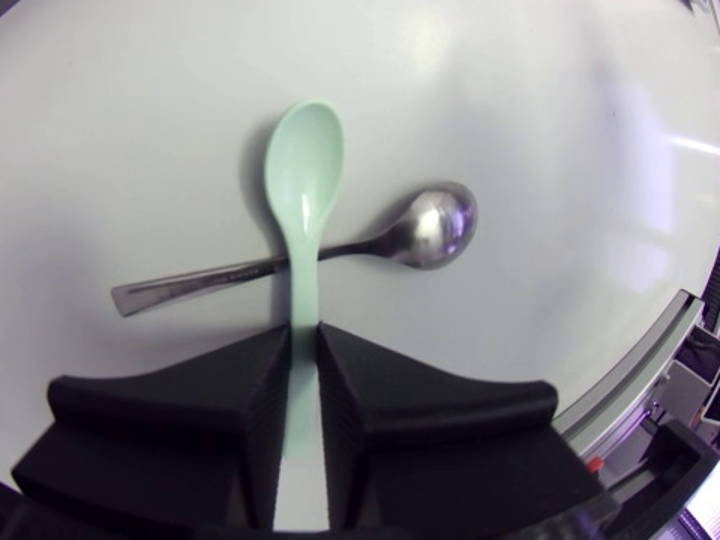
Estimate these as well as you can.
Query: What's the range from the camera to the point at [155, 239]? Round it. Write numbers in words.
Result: nine centimetres
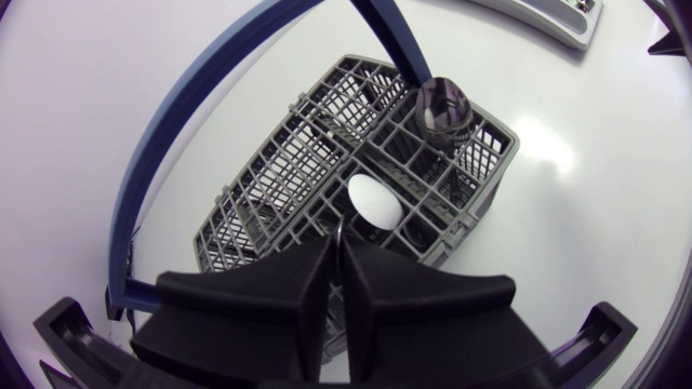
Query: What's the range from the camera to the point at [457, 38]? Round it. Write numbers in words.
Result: twenty-eight centimetres
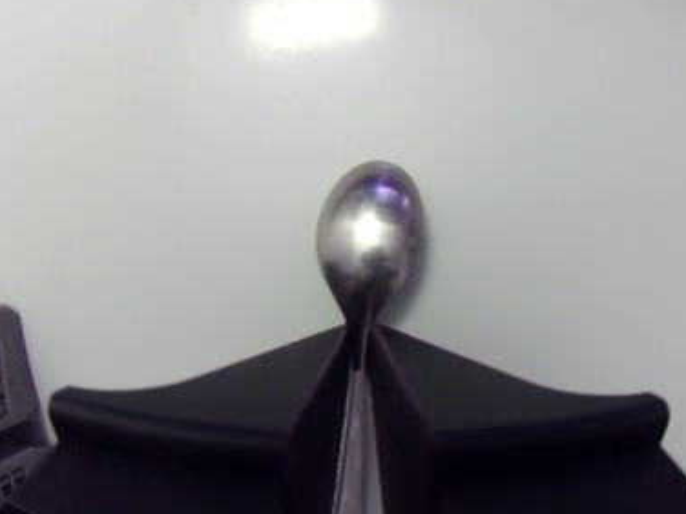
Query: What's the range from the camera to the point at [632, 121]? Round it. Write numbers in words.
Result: ten centimetres
